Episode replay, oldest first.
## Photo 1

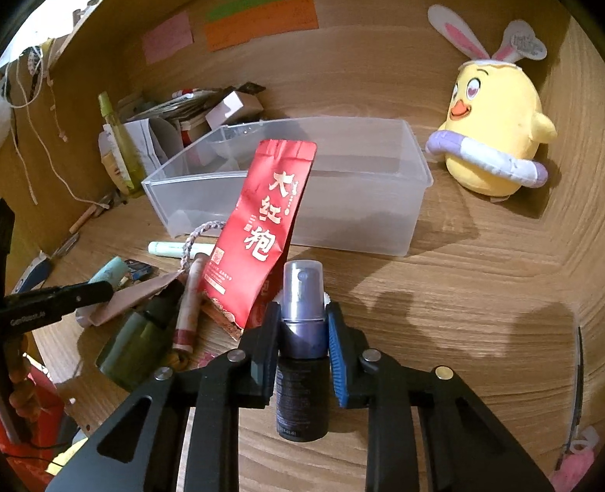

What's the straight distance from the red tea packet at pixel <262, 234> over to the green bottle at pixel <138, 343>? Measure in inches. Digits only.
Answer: 4.3
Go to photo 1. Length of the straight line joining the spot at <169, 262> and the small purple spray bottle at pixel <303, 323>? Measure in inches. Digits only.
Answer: 7.3
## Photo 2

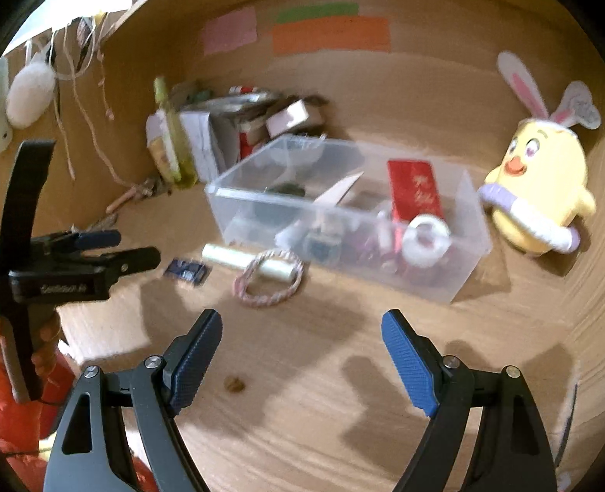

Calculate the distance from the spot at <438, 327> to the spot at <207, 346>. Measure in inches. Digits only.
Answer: 7.1
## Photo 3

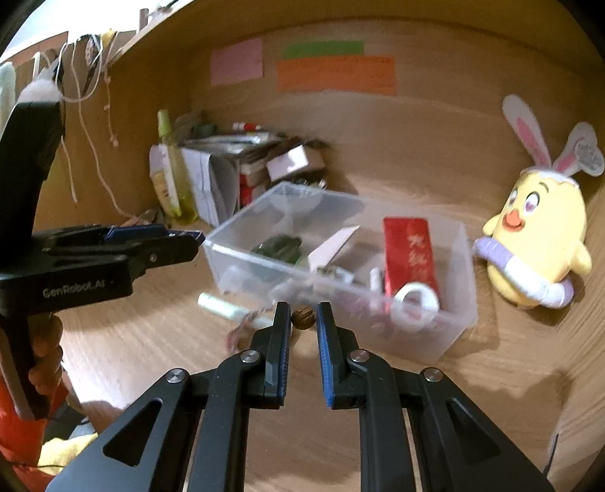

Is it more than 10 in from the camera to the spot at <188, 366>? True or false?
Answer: False.
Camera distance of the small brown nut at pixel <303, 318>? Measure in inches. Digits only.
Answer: 5.0
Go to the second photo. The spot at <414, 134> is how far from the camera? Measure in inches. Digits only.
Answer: 13.0
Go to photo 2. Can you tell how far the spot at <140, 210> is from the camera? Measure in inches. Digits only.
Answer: 14.5
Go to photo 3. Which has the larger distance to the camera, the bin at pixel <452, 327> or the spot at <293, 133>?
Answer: spot at <293, 133>
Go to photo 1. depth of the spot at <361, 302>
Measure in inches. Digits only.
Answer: 6.4
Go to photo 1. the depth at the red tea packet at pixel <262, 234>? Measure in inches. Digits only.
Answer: 5.6
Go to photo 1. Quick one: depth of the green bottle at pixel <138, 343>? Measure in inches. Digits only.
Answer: 4.6
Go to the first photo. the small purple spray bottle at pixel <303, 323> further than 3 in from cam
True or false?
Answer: True.
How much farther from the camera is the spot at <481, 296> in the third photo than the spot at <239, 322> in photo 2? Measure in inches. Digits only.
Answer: 1.8
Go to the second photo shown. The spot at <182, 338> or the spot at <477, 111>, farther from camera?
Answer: spot at <477, 111>
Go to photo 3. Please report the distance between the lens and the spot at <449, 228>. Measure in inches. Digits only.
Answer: 10.2
